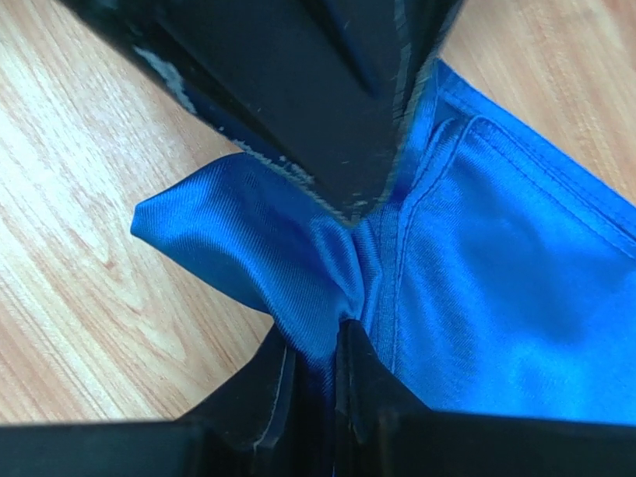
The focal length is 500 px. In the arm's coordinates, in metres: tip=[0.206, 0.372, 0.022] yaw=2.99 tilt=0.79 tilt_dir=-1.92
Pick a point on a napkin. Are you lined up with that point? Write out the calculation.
Napkin: pixel (546, 311)
Going straight down, the gripper lands at: (306, 326)
Gap right in the picture ≈ 0.084 m
Gap up in the picture ≈ 0.002 m
Picture right, in the arm's axes = (cos(yaw), sin(yaw)) = (cos(2.99), sin(2.99)) = (-0.989, 0.151)
Picture up, in the arm's axes = (-sin(yaw), cos(yaw)) = (-0.151, -0.989)
Move = gap right × picture right + gap up × picture up = 0.084 × (-0.989, 0.151) + 0.002 × (-0.151, -0.989) = (-0.083, 0.011) m
Target = tip + move = (0.206, 0.372) + (-0.083, 0.011) = (0.123, 0.383) m
Distance to move = √((-0.083)² + 0.011²) = 0.084 m
Lined up (within 0.02 m)? 0.084 ≥ 0.02, so no
